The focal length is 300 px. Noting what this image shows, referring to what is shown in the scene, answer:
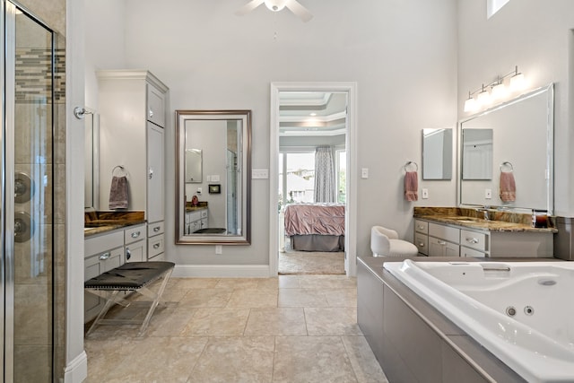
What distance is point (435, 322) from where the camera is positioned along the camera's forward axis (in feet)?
3.70

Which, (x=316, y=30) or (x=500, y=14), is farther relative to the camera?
(x=316, y=30)

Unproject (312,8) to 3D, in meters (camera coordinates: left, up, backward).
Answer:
(-0.29, 2.11, -3.41)

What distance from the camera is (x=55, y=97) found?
1.44 metres

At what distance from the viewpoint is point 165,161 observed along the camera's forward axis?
3418 millimetres

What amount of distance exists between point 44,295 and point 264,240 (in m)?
2.23

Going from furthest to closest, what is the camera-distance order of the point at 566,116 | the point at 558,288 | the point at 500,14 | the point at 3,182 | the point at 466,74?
1. the point at 466,74
2. the point at 500,14
3. the point at 566,116
4. the point at 558,288
5. the point at 3,182

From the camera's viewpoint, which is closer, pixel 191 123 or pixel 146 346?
pixel 146 346

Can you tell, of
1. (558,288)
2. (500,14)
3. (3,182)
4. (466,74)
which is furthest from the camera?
(466,74)

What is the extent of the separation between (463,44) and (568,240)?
92.5 inches

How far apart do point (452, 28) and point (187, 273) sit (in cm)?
420

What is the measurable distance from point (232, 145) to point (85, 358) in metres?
2.36

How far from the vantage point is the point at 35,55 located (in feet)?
4.44

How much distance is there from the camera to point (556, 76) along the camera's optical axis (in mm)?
2188

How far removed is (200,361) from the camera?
5.81 feet

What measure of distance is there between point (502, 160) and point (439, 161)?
0.77 meters

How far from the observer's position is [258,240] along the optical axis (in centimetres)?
346

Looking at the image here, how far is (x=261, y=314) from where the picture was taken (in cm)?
243

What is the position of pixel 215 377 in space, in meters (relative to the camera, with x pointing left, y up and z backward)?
(0.39, -1.02, -1.62)

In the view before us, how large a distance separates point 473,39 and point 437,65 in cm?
40

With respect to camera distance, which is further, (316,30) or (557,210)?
(316,30)

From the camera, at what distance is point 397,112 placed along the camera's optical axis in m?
3.45

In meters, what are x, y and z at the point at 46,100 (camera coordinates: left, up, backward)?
(1.15, 0.44, -1.41)
